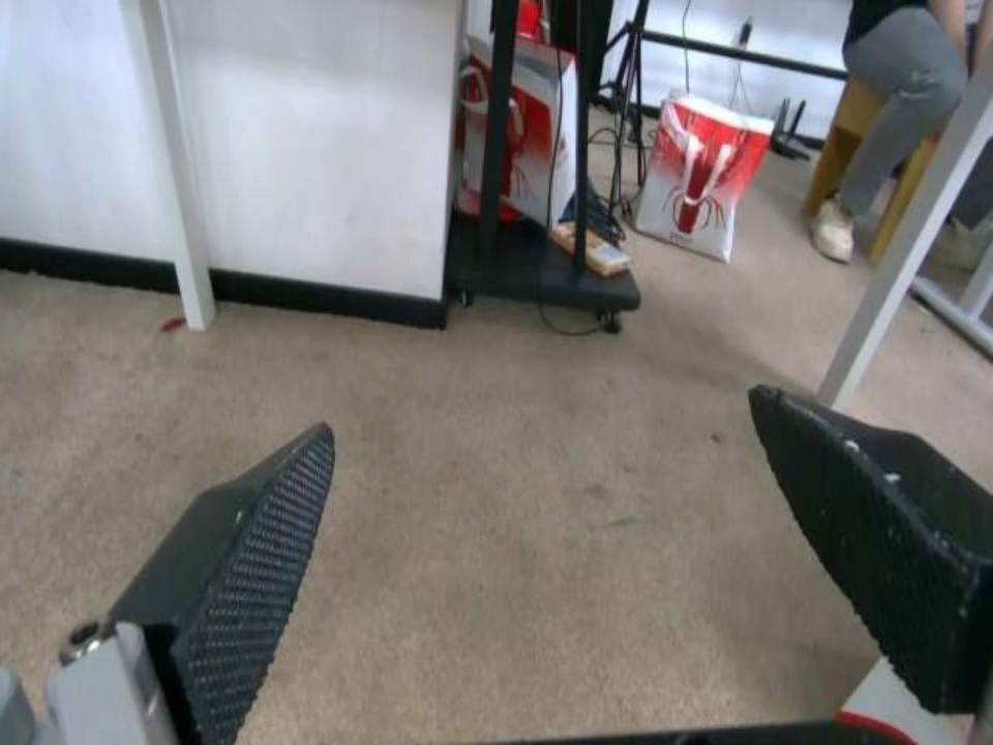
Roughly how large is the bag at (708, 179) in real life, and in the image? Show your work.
True size ≈ 25.9 cm
Edge pixels: (651, 161), (744, 190)
Size in pixels = √((744 - 651)² + (190 - 161)²) = 97 px
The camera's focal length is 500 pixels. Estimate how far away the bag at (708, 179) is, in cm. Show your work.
Depth = focal length × true size / size in pixels = 500 × 25.9 / 97 = 133.5 cm
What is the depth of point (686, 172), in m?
1.397
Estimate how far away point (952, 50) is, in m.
1.383
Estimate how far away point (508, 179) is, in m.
1.130
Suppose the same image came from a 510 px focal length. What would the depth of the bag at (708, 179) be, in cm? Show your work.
Depth = focal length × true size / size in pixels = 510 × 25.9 / 97 = 136.2 cm
